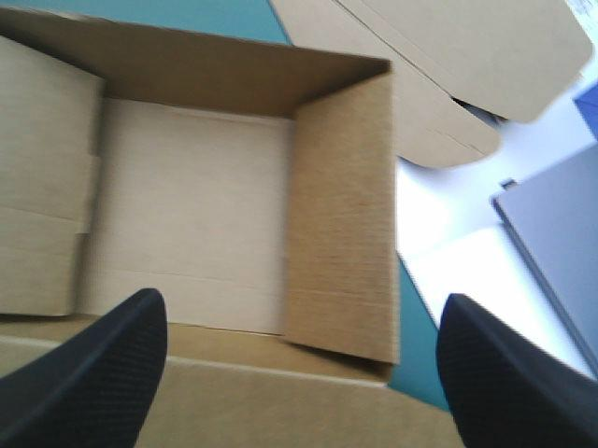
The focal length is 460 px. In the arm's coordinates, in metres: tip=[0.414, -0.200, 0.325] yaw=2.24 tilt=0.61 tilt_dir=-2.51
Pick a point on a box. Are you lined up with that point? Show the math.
Box: pixel (186, 205)
Where the gripper would land, going straight down: (287, 321)
Gap right in the picture ≈ -0.085 m
Gap up in the picture ≈ 0.090 m
Picture right, in the arm's axes = (cos(yaw), sin(yaw)) = (cos(2.24), sin(2.24)) = (-0.620, 0.784)
Picture up, in the arm's axes = (-sin(yaw), cos(yaw)) = (-0.784, -0.620)
Move = gap right * picture right + gap up * picture up = -0.085 * (-0.620, 0.784) + 0.090 * (-0.784, -0.620) = (-0.018, -0.122) m
Target = tip + move = (0.414, -0.200) + (-0.018, -0.122) = (0.396, -0.322) m
Distance to move = sqrt((-0.018)^2 + (-0.122)^2) = 0.123 m
Lined up (within 0.02 m)? 0.123 >= 0.02, so no
